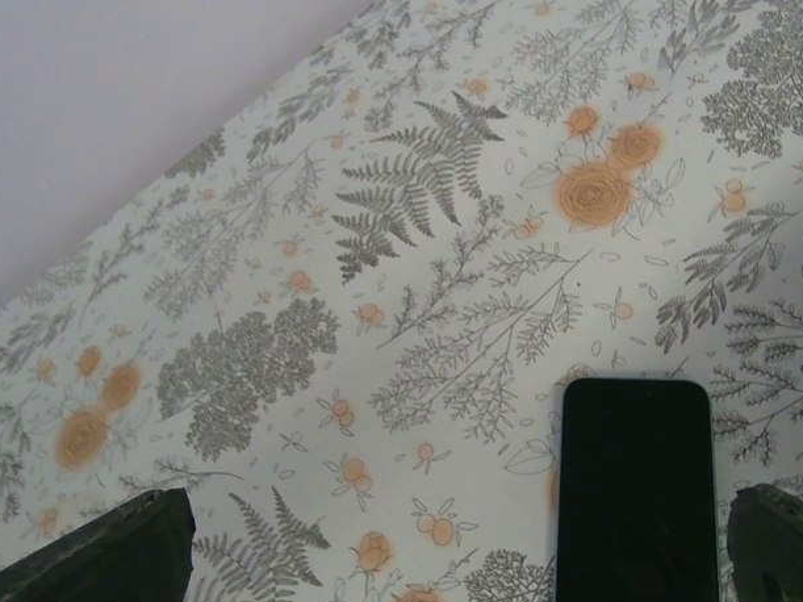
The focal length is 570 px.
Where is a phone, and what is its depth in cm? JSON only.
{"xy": [635, 522], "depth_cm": 26.3}
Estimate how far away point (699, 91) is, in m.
0.349
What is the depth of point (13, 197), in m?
0.401
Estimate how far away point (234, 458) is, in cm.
33.8
